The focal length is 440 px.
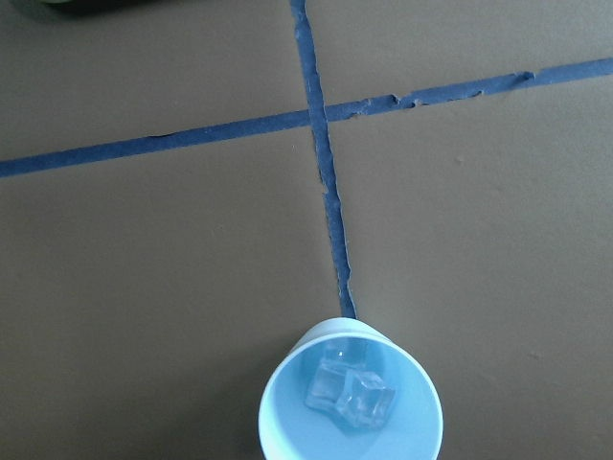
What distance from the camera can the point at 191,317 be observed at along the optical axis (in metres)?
0.272

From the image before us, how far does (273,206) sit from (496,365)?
16.6 centimetres

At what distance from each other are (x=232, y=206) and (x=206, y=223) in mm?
19

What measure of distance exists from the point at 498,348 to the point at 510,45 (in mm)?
182

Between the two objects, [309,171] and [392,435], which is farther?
[309,171]

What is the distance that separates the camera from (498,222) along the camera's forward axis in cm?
26.6

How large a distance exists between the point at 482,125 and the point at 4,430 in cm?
35.0

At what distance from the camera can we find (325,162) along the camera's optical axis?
0.268 meters

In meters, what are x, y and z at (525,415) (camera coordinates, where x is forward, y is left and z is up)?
(0.267, -0.131, -0.113)

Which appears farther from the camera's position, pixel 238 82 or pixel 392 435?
pixel 238 82

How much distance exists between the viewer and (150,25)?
271 millimetres

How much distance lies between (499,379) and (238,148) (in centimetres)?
21.1

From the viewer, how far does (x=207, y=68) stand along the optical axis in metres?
0.270

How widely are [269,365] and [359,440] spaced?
0.068 m

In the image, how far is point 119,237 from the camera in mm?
272

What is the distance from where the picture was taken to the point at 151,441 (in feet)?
0.895

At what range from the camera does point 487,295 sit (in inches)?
10.50

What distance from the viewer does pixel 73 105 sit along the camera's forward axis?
10.71 inches

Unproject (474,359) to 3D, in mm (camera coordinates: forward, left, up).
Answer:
(267, -101, -79)

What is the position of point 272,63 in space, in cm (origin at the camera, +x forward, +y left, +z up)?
(26.9, 2.1, 10.0)
